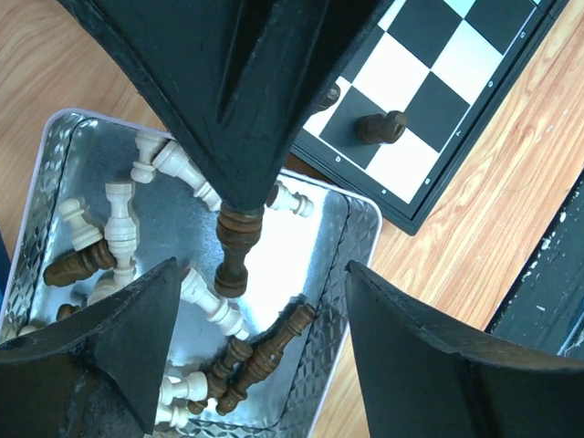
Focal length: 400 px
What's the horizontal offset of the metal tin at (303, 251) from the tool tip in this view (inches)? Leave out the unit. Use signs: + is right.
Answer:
+1.0
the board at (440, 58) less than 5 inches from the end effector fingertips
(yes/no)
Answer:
no
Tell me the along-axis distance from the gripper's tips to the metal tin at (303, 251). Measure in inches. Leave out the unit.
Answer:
2.6
